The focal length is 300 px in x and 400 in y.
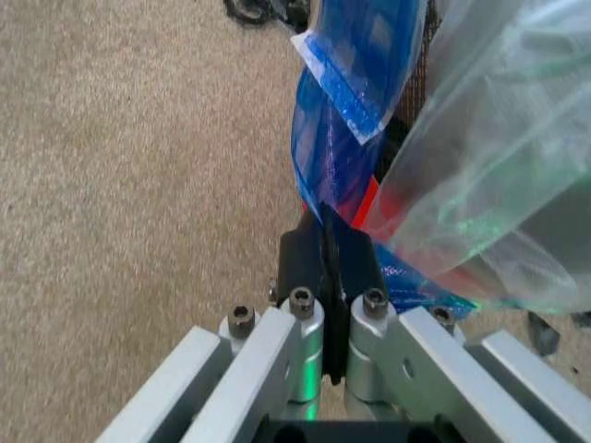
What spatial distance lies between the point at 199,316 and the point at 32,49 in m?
0.272

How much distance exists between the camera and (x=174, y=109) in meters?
0.330

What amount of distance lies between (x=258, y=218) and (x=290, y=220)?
0.035 meters

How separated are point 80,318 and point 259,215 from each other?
178 mm

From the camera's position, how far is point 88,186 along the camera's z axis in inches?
11.41

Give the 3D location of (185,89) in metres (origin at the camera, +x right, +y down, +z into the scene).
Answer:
(-0.125, -0.114, 0.339)

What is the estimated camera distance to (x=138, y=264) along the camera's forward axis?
28.4 centimetres

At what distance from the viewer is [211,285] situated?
0.968 feet

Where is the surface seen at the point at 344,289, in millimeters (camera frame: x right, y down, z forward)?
(16, 16, 100)

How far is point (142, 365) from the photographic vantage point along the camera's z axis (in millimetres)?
265

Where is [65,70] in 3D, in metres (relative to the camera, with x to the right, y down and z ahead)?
(-0.241, -0.121, 0.311)

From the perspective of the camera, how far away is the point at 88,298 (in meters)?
0.267

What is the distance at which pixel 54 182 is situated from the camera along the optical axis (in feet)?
0.928

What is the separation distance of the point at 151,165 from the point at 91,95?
0.085m

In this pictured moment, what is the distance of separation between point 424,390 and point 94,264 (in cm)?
29.7

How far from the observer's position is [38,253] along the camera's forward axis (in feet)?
0.874

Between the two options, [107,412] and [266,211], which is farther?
[266,211]

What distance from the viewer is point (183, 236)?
30.0cm

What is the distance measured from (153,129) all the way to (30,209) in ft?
0.401

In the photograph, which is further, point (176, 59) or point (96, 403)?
point (176, 59)

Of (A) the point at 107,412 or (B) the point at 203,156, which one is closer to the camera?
(A) the point at 107,412
